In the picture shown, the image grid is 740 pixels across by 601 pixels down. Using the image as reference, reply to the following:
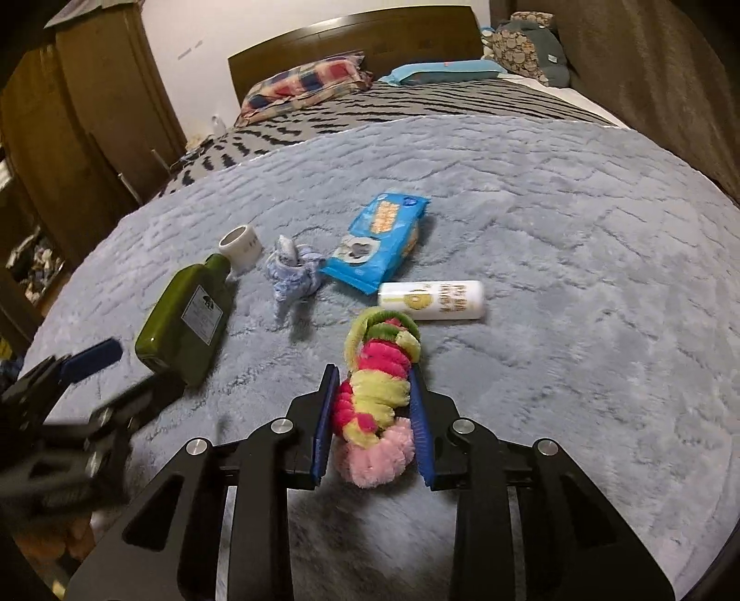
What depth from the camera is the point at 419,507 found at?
0.289 feet

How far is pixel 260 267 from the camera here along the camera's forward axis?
0.225 m

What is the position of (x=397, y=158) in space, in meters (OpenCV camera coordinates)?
(0.035, -0.177, 0.315)

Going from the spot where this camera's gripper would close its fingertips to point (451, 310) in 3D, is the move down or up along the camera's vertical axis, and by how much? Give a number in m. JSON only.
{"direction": "up", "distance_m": 0.033}

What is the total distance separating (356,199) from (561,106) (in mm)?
795

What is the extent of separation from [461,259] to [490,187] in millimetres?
112

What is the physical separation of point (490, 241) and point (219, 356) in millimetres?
202

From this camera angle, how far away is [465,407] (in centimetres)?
11.3

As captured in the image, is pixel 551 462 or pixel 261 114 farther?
pixel 261 114

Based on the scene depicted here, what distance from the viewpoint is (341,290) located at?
18.3 cm

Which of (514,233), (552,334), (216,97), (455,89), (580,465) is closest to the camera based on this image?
(580,465)

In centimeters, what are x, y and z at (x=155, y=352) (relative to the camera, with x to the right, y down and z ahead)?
(-12.2, 2.8, 12.8)

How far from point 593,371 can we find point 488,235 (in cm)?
11.8

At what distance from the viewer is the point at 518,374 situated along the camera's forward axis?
0.378 ft

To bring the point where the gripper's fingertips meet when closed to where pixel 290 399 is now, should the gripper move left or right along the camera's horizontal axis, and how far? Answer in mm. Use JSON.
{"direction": "left", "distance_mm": 42}

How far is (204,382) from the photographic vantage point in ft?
0.522

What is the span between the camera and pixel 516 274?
6.11 inches

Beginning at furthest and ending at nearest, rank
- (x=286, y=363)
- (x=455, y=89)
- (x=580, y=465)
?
(x=455, y=89)
(x=286, y=363)
(x=580, y=465)

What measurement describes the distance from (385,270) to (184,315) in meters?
0.128

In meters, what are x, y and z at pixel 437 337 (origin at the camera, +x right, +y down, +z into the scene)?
(0.035, 0.017, 0.140)

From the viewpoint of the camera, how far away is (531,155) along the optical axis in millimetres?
280

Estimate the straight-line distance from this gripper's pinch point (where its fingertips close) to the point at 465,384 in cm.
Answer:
4.4

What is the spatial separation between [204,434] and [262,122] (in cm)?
140.9

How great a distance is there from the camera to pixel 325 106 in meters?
0.950

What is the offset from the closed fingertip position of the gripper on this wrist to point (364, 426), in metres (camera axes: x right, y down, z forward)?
(-0.003, 0.006, -0.036)

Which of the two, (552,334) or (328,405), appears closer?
(328,405)
